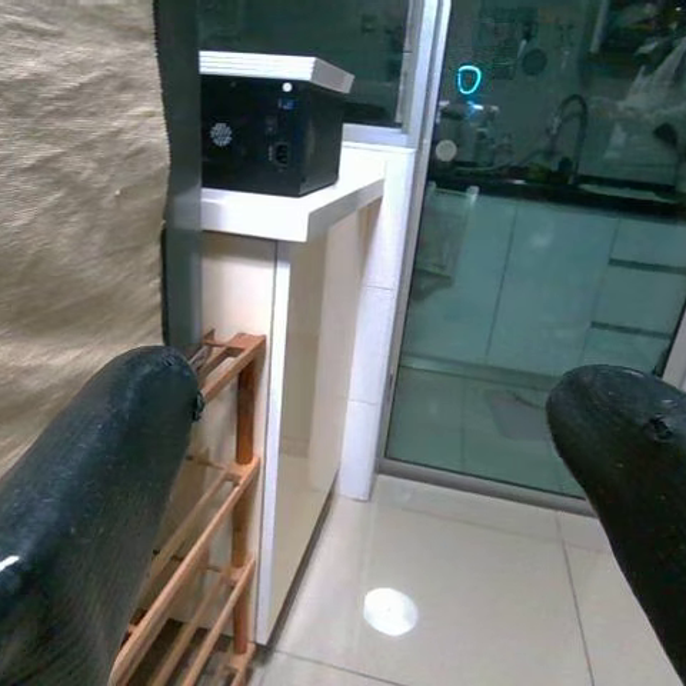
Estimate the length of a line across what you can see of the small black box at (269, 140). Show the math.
Actual span ≈ 13.2 cm
Edge pixels: (266, 193), (273, 79)
Apparent span = √((273 - 266)² + (193 - 79)²) = 114 px
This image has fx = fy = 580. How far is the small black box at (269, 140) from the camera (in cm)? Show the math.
Distance from the camera = focal length · actual span / apparent span = 580 · 13.2 / 114 = 67.2 cm
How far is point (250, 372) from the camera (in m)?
0.690
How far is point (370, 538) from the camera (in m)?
1.156
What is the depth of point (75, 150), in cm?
33.3
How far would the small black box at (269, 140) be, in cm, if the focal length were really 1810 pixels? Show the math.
Distance from the camera = focal length · actual span / apparent span = 1810 · 13.2 / 114 = 209.6 cm
